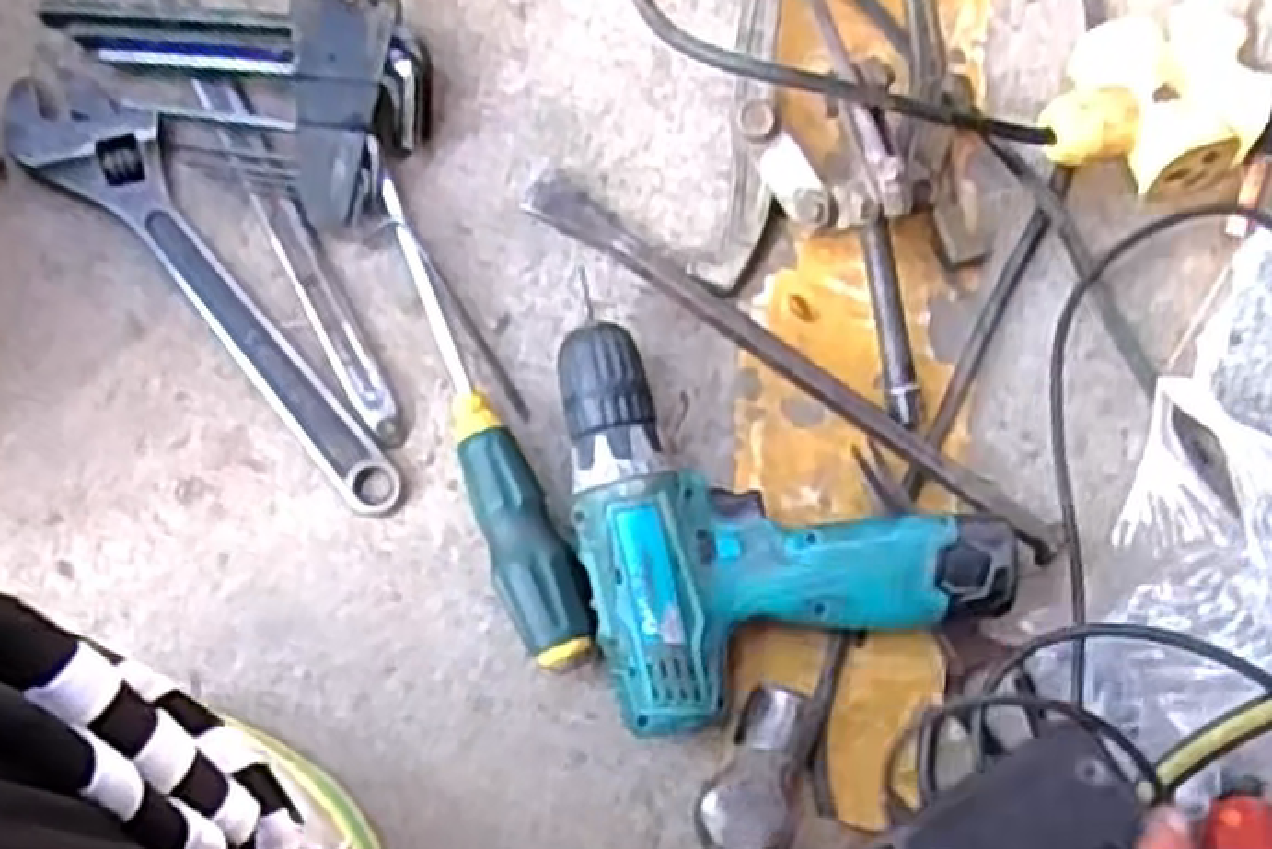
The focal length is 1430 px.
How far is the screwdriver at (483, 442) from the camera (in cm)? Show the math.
Edge pixels: (372, 173), (594, 641)
Physical size across the line of sight: about 23.6 cm
Size in pixels = sqrt((594 - 372)^2 + (641 - 173)^2) = 518 px
Depth = focal length * physical size / size in pixels = 1430 * 23.6 / 518 = 65.2 cm
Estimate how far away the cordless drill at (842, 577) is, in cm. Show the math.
Edge pixels: (577, 542), (1019, 542)
Physical size across the line of sight: about 20.3 cm
Size in pixels = 1019 - 577 = 442 px
Depth = focal length * physical size / size in pixels = 1430 * 20.3 / 442 = 65.7 cm
